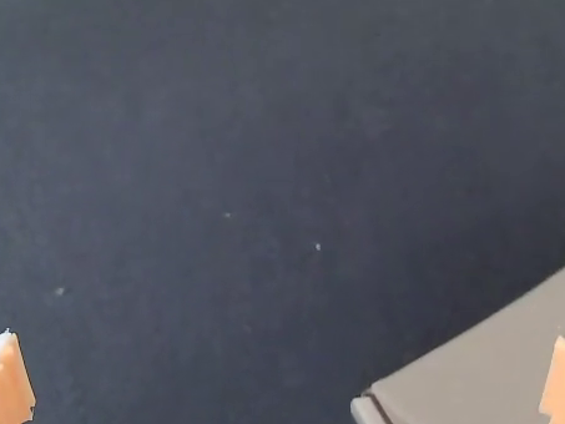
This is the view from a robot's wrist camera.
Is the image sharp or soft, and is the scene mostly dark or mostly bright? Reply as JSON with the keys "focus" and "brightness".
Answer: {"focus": "soft", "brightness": "mostly dark"}
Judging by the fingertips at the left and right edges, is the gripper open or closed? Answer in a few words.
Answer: Open, fingers wide apart.
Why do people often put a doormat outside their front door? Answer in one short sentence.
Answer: It lets people wipe dirt and water off their shoes before going inside.
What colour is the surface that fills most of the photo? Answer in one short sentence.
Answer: The surface is a dark bluish grey.
Is the spot at pixel x=314, y=238 in excess of 200 millimeters from the lens? Yes or no?
Answer: yes
How far apart are the spot near x=498, y=402 and the spot at pixel x=314, y=238 in real space, point to point in mm? Answer in a sentence.
Answer: The real-world distance between the spot near x=498, y=402 and the spot at pixel x=314, y=238 is approximately 145 millimeters.
